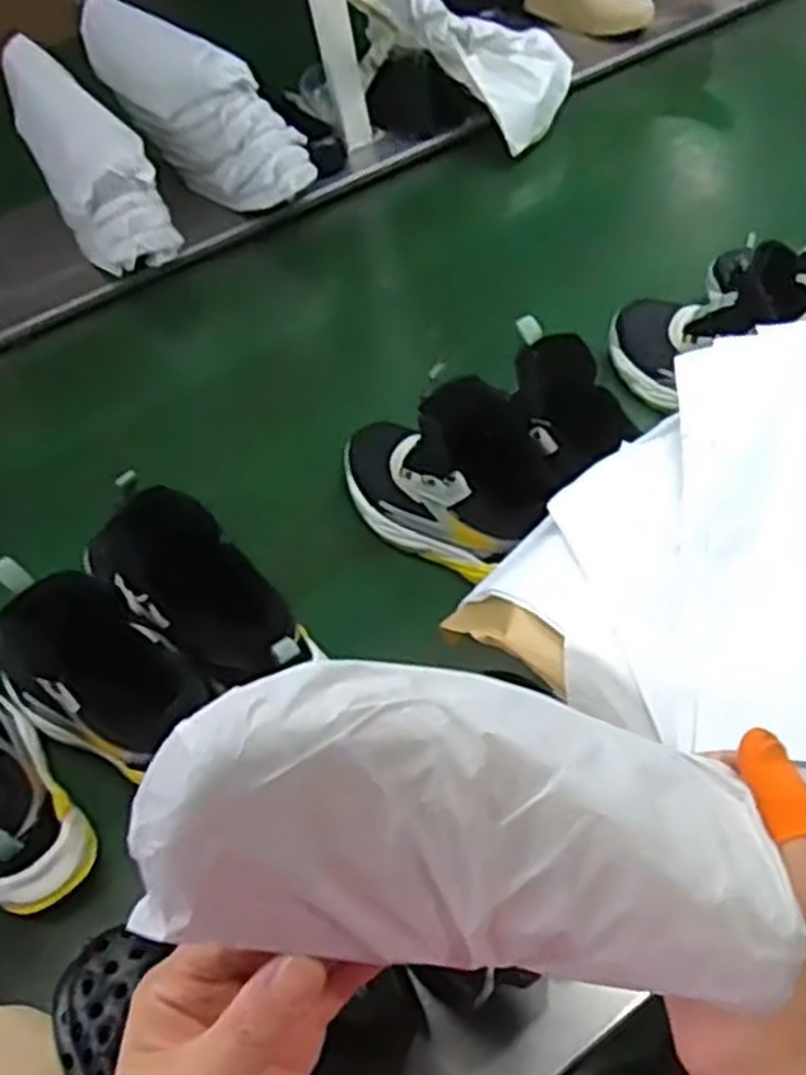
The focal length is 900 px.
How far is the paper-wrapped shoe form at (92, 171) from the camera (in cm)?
103.9
